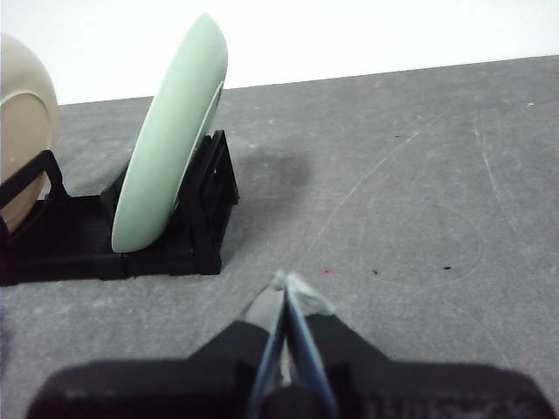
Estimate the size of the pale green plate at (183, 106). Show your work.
Real size: about 17.2 cm
Opposite edges: (121, 251), (218, 26)
Size in pixels = sqrt((218 - 121)^2 + (251 - 26)^2) = 245 px
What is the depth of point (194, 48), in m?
0.246
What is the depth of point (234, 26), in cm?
68.9
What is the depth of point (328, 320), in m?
0.097
